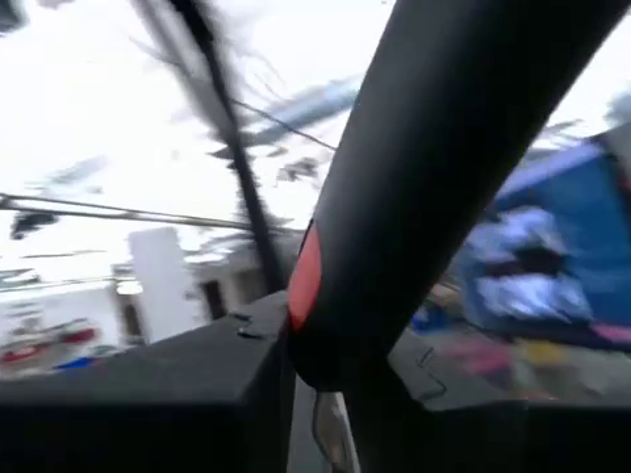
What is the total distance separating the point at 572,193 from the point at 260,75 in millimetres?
2776

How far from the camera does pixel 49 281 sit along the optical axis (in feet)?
13.595

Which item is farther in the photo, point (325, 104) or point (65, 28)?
point (325, 104)

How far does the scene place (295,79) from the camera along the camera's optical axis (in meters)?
3.392

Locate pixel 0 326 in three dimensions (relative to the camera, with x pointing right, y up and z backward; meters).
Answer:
(-3.040, -0.871, -3.844)

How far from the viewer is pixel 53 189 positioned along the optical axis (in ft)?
11.843

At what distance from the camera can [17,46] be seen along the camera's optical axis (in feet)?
7.667

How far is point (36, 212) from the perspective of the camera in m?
3.708

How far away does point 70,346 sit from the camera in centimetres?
414.3

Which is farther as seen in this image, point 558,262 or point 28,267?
point 28,267

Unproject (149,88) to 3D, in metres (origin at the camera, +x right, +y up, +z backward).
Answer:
(-1.201, 1.067, -2.987)

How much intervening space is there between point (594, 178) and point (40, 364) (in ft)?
15.411

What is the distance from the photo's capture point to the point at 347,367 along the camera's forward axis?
0.080 m

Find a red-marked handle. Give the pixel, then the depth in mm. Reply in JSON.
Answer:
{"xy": [433, 157], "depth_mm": 55}

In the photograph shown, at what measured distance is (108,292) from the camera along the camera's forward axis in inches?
175.55

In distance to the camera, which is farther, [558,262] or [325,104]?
[325,104]

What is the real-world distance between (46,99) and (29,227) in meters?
1.682

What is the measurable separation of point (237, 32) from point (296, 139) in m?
1.302
